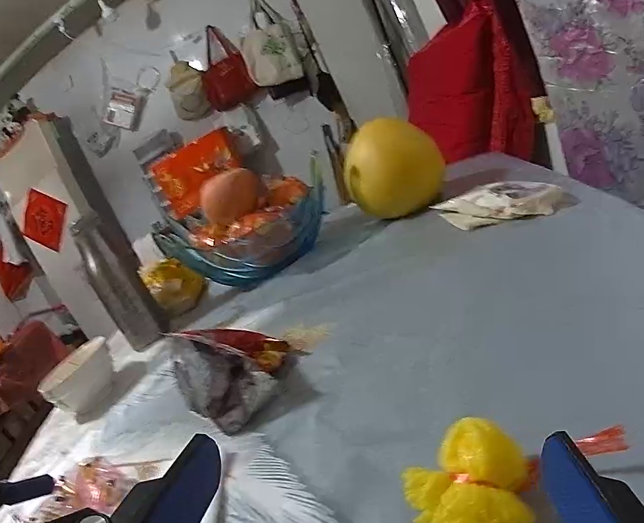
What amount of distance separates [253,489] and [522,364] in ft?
0.54

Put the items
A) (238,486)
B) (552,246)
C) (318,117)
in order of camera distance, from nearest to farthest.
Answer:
(238,486) < (552,246) < (318,117)

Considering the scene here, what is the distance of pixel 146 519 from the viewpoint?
70 mm

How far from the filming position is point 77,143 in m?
2.45

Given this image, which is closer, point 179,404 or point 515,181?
point 179,404

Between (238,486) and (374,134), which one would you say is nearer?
(238,486)

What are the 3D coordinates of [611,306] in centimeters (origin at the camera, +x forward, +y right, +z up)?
(20.3, 16.7, -2.1)

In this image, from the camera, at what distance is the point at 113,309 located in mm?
546

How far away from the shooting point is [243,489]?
8.30 inches

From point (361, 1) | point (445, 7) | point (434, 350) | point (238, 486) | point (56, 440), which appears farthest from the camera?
point (361, 1)

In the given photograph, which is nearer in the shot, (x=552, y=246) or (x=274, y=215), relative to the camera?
(x=552, y=246)

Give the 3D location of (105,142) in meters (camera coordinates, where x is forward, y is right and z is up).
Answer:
(2.457, -1.437, 0.816)

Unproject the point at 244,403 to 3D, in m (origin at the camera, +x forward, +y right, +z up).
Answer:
(0.277, -0.056, -0.096)

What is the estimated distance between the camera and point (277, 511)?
7.27 inches

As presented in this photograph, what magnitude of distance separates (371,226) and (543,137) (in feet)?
1.66

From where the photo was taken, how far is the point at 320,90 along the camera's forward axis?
234.2cm

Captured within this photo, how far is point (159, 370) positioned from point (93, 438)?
11.2 centimetres

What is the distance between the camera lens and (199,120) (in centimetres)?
241.5

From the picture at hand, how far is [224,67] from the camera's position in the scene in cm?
223.9

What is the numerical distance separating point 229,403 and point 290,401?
0.04 meters

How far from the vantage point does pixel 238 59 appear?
7.331ft

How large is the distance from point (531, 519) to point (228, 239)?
47.3 cm

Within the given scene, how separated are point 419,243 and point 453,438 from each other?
29.0 cm
